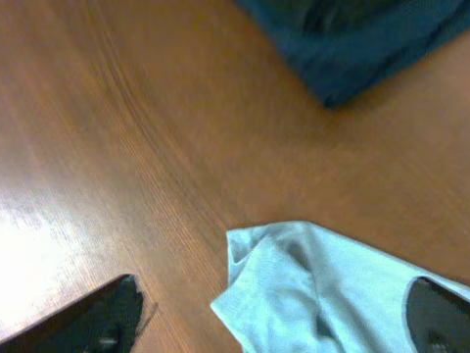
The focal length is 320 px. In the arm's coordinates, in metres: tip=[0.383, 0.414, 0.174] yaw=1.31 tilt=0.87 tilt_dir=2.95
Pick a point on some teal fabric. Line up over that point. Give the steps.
Teal fabric: pixel (313, 297)
Going straight down, the gripper lands at: (292, 311)
Offset right in the picture ≈ 0.018 m
Offset up in the picture ≈ 0.010 m
Picture right, in the arm's axes = (cos(yaw), sin(yaw)) = (cos(1.31), sin(1.31)) = (0.258, 0.966)
Picture up, in the arm's axes = (-sin(yaw), cos(yaw)) = (-0.966, 0.258)
Move = offset right × picture right + offset up × picture up = 0.018 × (0.258, 0.966) + 0.010 × (-0.966, 0.258) = (-0.005, 0.020) m
Target = tip + move = (0.383, 0.414) + (-0.005, 0.020) = (0.378, 0.434) m
Distance to move = √((-0.005)² + 0.020²) = 0.021 m
Lined up already (within 0.02 m)? 0.021 ≥ 0.02, so no
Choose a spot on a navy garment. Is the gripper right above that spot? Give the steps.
Navy garment: pixel (342, 60)
Going straight down, the gripper lands at: (292, 311)
Offset right in the picture ≈ 0.055 m
Offset up in the picture ≈ 0.226 m
Picture right, in the arm's axes = (cos(yaw), sin(yaw)) = (cos(1.31), sin(1.31)) = (0.258, 0.966)
Picture up, in the arm's axes = (-sin(yaw), cos(yaw)) = (-0.966, 0.258)
Move = offset right × picture right + offset up × picture up = 0.055 × (0.258, 0.966) + 0.226 × (-0.966, 0.258) = (-0.204, 0.111) m
Target = tip + move = (0.383, 0.414) + (-0.204, 0.111) = (0.179, 0.525) m
Distance to move = √((-0.204)² + 0.111²) = 0.232 m
Lined up (within 0.02 m)? 0.232 ≥ 0.02, so no
